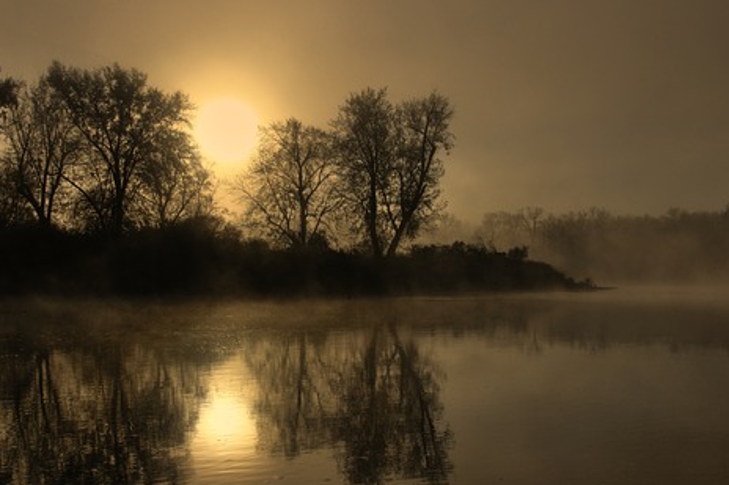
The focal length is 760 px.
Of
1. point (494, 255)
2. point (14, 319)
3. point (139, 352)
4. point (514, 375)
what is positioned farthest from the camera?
point (494, 255)

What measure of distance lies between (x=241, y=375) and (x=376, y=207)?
40.7m

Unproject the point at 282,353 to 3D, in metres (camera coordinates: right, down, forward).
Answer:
(-1.94, 2.61, 17.76)

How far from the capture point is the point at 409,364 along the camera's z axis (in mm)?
15631

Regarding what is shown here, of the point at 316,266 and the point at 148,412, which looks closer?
the point at 148,412

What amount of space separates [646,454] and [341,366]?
25.5 ft

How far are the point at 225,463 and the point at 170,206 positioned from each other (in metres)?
44.8

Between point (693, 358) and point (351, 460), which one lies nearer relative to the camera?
point (351, 460)

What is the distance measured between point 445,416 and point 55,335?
50.7 feet

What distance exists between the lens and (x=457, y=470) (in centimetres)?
795

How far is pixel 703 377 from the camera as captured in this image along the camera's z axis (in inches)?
545

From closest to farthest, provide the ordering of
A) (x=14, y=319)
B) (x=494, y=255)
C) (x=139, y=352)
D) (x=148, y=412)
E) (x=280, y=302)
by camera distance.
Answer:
(x=148, y=412) → (x=139, y=352) → (x=14, y=319) → (x=280, y=302) → (x=494, y=255)

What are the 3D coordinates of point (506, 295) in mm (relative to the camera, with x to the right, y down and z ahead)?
(9010, 3389, 49089)

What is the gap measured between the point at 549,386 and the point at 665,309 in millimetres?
20294

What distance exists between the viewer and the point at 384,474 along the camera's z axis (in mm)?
7778

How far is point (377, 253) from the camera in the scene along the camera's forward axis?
2097 inches

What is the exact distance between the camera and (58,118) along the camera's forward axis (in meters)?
47.0

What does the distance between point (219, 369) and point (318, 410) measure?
4.60m

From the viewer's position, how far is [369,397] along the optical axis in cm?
1206

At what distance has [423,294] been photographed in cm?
5054

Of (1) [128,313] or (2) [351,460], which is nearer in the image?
(2) [351,460]

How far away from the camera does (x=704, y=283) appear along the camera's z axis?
219 ft

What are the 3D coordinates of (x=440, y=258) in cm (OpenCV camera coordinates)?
(537, 111, 5434)
